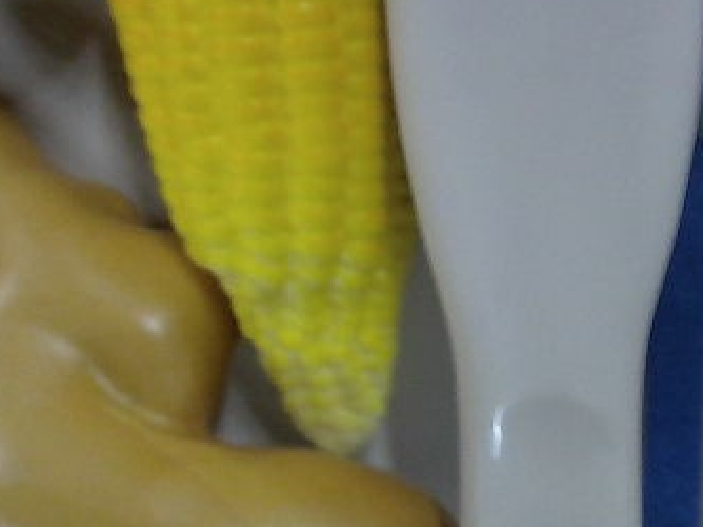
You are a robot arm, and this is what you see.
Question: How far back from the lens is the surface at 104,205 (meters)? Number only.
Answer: 0.148

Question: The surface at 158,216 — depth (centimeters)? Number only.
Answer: 16.6

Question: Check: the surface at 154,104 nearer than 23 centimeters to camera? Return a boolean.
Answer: True

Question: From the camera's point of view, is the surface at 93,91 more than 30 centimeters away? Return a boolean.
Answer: False

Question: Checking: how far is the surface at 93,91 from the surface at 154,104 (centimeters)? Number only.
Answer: 4.3

